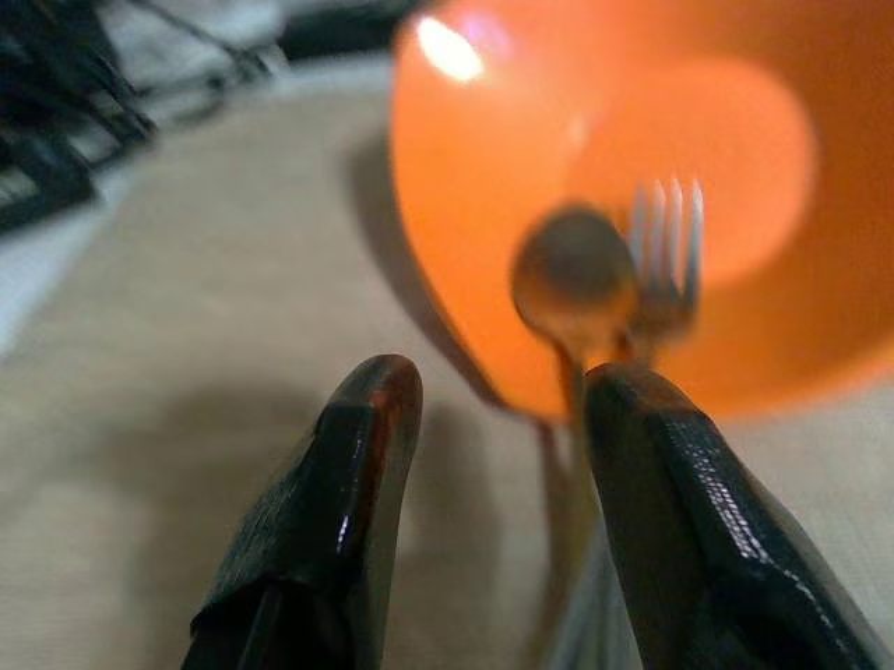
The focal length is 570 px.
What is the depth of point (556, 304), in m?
0.18
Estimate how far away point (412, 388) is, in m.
0.10
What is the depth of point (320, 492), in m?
0.06
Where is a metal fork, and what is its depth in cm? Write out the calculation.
Position in the image: (665, 251)
Endpoints: (637, 270), (700, 273)
Size in pixels = √((700 − 637)² + (273 − 270)²) = 63 px
Real size ≈ 2.0 cm
Distance = focal length × real size / size in pixels = 570 × 2.0 / 63 = 18.1 cm
